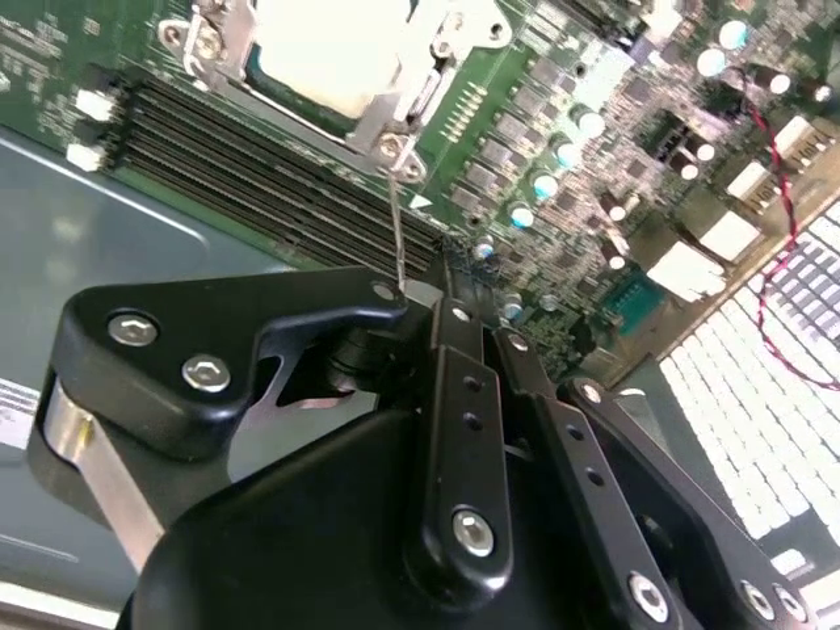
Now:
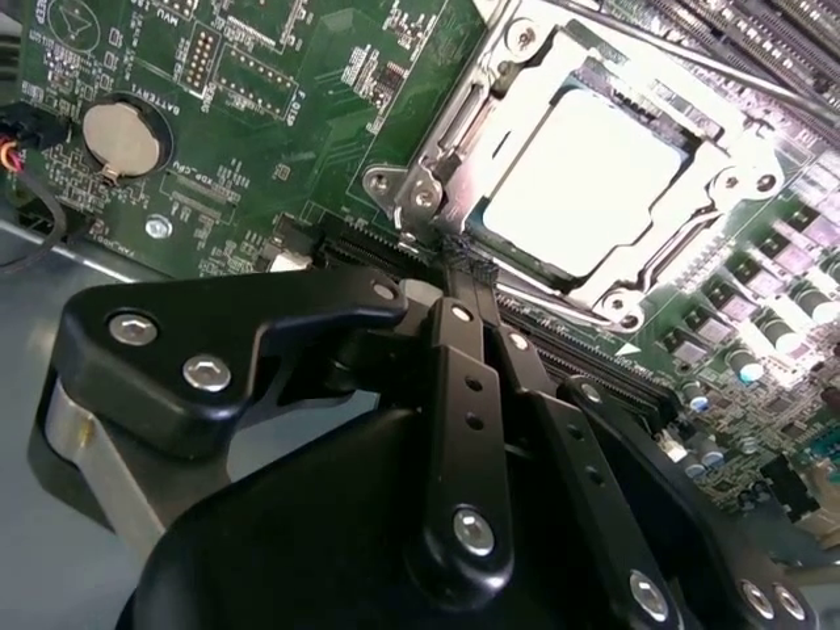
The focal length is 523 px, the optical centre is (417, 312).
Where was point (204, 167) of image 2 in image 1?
[24, 21]
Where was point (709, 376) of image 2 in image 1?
[498, 229]
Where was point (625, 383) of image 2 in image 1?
[424, 236]
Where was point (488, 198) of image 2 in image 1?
[259, 45]
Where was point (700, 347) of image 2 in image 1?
[472, 192]
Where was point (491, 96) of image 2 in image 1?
out of view
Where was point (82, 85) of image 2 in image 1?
out of view
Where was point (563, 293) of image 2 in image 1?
[344, 139]
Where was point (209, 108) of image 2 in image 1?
out of view
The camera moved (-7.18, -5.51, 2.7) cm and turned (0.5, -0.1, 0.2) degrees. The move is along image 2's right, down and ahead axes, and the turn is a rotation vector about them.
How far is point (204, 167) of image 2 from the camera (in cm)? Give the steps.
In image 1: (24, 21)
Lens distortion: small
Corrected for the turn = (24, 21) rotated by (-0.5, 0.1, -0.2) degrees = (26, 29)
Parallax in x = 26 − 204 = -178 px
Pixels from centre = 26 − 417 = -391 px
Depth = (focal length × move right − pixels from centre × move ahead) / parallax = (523 × (-7.18) − (-391) × 2.7) / (-178) = (-3755.14 − (-1055.7)) / (-178) = -2699.44 / (-178) = 15.2 cm
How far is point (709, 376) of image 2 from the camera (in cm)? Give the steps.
In image 1: (498, 229)
Lens distortion: small
Corrected for the turn = (498, 229) rotated by (-0.5, 0.1, -0.2) degrees = (499, 233)
Parallax in x = 499 − 709 = -210 px
Pixels from centre = 499 − 417 = 82 px
Depth = (focal length × move right − pixels from centre × move ahead) / parallax = (523 × (-7.18) − 82 × 2.7) / (-210) = (-3755.14 − 221.4) / (-210) = -3976.54 / (-210) = 18.9 cm
